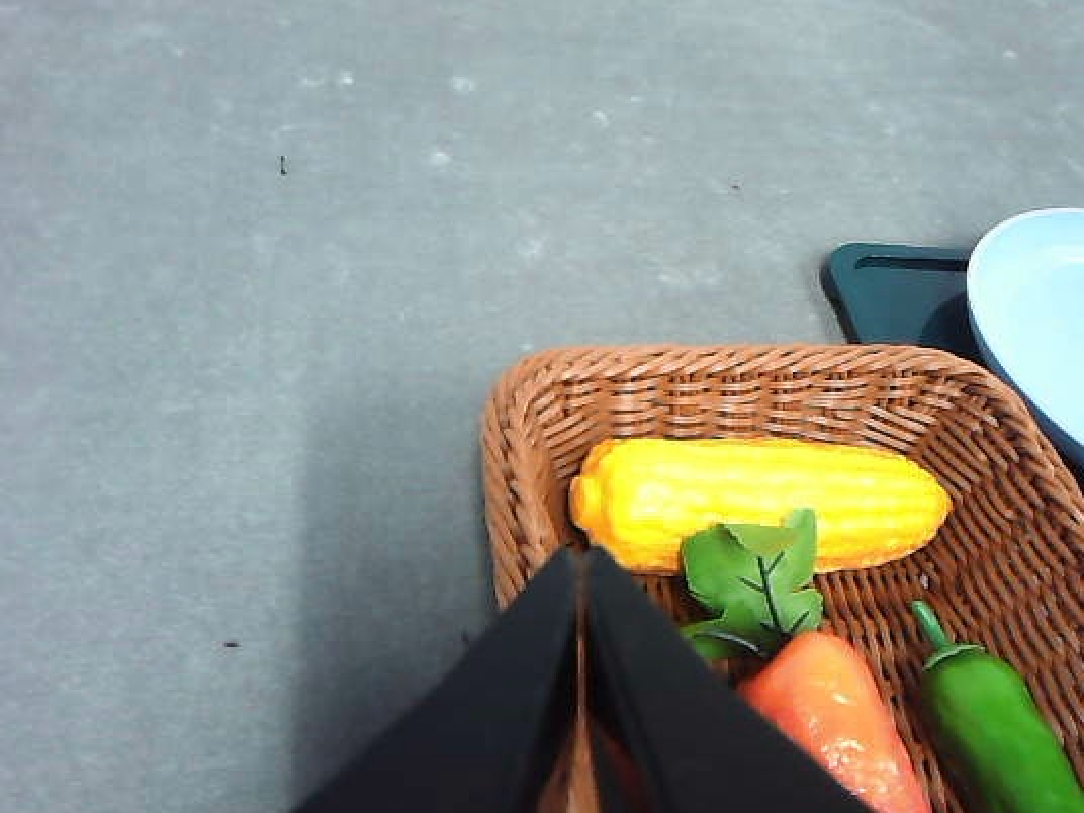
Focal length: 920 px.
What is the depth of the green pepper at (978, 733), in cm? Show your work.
Real size ≈ 3.2 cm
Edge pixels: (941, 754), (1035, 702)
Size in pixels = √((1035 − 941)² + (754 − 702)²) = 107 px
Depth = focal length × real size ÷ size in pixels = 920 × 3.2 ÷ 107 = 27.5 cm
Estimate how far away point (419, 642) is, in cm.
30.4
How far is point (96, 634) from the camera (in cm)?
29.0
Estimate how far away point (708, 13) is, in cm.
65.1
